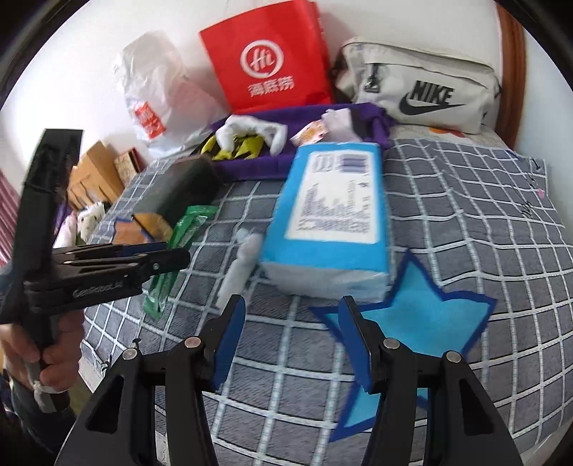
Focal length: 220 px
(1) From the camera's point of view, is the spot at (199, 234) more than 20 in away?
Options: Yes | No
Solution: No
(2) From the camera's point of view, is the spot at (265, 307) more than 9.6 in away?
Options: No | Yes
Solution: No
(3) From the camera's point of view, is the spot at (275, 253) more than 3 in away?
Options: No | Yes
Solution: Yes
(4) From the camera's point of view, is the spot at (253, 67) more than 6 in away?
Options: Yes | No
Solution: Yes
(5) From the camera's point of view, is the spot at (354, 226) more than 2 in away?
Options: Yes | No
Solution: Yes
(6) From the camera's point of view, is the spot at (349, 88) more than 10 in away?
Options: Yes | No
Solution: Yes
